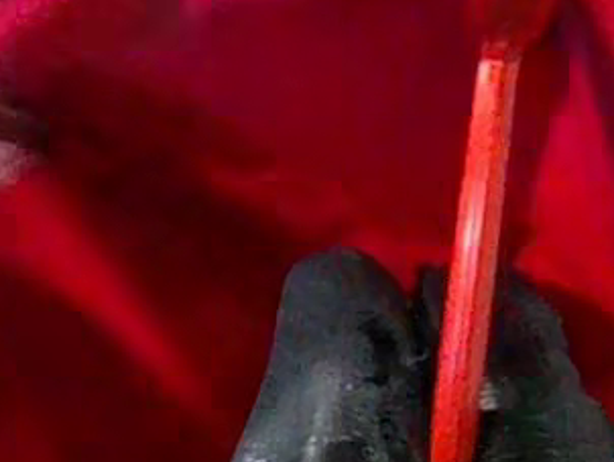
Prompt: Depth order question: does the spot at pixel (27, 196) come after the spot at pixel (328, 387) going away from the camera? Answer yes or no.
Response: yes

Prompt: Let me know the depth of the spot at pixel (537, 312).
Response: around 0.075 m

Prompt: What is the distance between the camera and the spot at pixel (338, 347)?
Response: around 0.070 m

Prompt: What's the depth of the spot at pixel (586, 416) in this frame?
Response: around 0.065 m

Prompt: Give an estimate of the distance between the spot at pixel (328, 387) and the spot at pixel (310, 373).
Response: around 0.002 m

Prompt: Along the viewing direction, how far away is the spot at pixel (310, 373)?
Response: around 0.068 m

